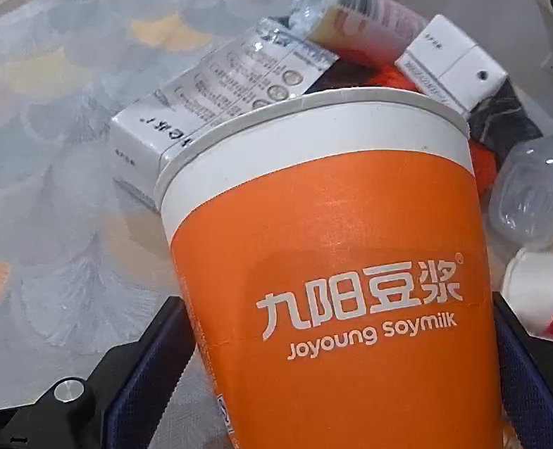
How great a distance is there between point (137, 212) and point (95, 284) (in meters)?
0.041

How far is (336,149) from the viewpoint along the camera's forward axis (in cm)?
9.1

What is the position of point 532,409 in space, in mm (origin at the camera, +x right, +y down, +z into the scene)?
(52, 41, 73)

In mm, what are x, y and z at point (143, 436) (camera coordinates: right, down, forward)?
(-30, 46, 83)

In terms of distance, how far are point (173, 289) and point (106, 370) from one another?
91mm

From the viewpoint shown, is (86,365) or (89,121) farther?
(89,121)

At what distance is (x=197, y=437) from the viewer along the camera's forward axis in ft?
0.466

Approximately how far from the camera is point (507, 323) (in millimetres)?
95

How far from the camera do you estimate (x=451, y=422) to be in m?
0.080

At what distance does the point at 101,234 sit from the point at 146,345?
10.2 cm

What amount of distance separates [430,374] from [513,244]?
0.633ft

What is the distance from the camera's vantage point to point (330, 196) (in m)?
0.089

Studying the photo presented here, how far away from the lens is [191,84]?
19.9cm

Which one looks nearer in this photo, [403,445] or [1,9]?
[403,445]

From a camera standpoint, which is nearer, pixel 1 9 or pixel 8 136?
pixel 8 136

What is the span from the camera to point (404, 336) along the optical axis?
0.082 m

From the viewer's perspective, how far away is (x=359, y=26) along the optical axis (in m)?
0.230
